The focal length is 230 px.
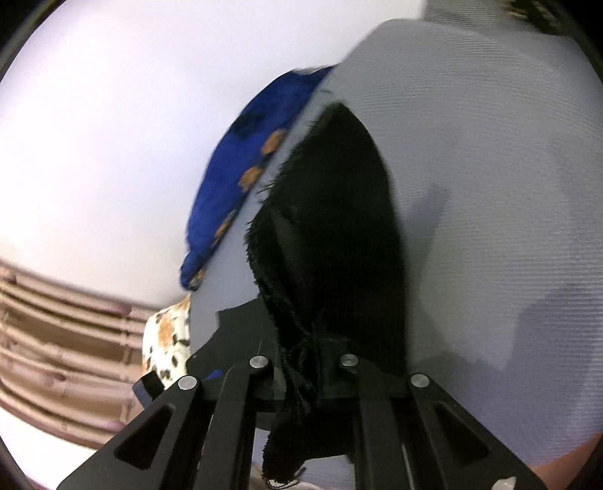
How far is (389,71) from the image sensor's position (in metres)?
0.22

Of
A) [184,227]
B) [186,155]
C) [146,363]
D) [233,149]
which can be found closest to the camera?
[233,149]

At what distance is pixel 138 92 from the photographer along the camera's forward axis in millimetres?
343

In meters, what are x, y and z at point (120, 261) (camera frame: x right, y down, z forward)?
(-0.802, 0.025, 0.810)

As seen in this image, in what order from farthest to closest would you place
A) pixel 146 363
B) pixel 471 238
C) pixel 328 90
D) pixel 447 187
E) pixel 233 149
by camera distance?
pixel 146 363
pixel 233 149
pixel 328 90
pixel 447 187
pixel 471 238

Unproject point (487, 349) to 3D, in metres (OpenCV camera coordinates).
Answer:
(0.121, 0.060, 0.103)

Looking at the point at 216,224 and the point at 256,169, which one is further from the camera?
the point at 216,224

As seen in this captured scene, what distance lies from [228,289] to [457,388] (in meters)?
0.49

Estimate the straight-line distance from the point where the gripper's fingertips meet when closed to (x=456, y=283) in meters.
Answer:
0.11

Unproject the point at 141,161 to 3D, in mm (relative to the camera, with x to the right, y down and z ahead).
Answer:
(-441, -263, 500)

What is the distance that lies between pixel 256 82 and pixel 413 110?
0.38 metres

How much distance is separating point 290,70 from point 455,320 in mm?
477

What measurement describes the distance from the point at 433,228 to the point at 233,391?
171 mm

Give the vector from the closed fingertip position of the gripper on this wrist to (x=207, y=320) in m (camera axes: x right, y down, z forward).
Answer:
(-0.273, 0.157, 0.503)

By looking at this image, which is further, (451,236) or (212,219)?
(212,219)

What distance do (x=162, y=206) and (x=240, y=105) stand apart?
0.42 metres

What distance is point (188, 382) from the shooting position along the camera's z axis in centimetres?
6.4

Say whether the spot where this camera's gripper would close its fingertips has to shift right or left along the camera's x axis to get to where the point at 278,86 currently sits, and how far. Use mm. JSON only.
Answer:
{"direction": "left", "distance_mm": 42}

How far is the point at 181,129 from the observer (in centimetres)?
46.2

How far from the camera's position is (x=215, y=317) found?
0.57 m

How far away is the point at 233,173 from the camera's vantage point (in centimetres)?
48.2

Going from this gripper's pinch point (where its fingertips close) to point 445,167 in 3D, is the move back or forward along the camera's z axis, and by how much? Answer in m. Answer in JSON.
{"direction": "forward", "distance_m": 0.026}

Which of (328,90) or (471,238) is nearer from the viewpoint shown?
(471,238)

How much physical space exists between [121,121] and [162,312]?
2.881ft

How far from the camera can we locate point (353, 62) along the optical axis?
0.30 m

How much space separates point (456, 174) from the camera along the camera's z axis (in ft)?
0.48

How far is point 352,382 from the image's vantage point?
0.07 metres
